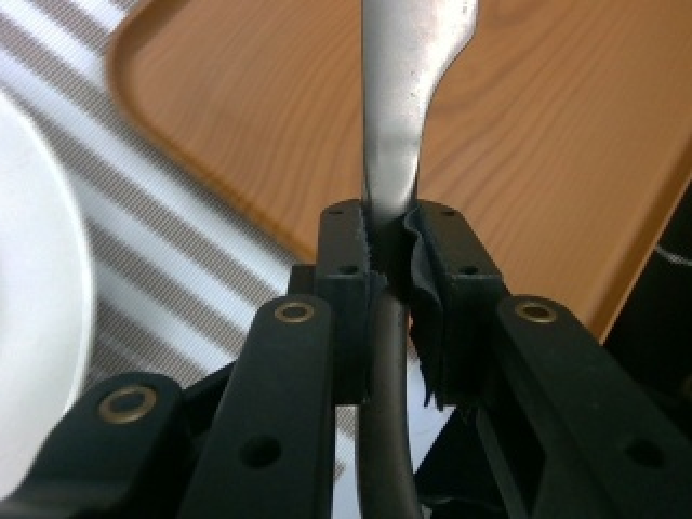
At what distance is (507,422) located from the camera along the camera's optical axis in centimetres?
7.5

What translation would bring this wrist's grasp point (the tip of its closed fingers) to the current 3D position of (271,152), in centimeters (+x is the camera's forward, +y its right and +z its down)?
(10.2, -4.6, -5.1)

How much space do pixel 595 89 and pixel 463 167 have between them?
0.102 m

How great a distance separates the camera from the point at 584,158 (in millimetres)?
260

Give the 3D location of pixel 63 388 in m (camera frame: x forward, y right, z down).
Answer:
(0.160, -0.096, 0.044)

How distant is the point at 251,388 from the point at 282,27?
0.205m

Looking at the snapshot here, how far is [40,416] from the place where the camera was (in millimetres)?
159

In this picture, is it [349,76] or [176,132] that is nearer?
[176,132]

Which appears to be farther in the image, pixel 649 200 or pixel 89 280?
pixel 649 200

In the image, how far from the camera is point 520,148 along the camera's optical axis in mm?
250

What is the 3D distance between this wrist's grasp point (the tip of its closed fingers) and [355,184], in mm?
118

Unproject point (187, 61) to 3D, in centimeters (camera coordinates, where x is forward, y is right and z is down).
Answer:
(20.7, -7.0, -8.7)

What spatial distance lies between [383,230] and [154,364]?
13.5 centimetres

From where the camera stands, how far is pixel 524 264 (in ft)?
0.800

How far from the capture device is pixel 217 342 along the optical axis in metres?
0.204

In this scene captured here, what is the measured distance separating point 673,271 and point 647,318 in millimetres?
36

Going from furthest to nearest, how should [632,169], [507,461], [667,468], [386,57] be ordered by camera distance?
[632,169], [386,57], [507,461], [667,468]

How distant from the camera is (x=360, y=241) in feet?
0.306

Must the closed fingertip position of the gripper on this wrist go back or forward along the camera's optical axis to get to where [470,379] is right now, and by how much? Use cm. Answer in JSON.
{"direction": "back", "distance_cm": 2.7}

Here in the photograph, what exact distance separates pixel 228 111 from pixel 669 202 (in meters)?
0.246

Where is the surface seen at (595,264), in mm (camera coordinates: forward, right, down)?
(255, 138, 3)

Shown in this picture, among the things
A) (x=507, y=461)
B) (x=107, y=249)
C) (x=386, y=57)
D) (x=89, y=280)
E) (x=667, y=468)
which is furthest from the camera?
(x=107, y=249)

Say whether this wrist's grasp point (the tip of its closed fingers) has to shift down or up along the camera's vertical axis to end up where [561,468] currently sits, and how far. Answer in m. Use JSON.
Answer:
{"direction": "down", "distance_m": 0.022}

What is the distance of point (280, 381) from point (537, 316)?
0.043 metres

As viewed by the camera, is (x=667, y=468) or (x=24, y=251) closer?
(x=667, y=468)

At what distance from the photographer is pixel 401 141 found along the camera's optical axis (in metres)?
0.104

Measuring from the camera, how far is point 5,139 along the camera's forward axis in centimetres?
16.3
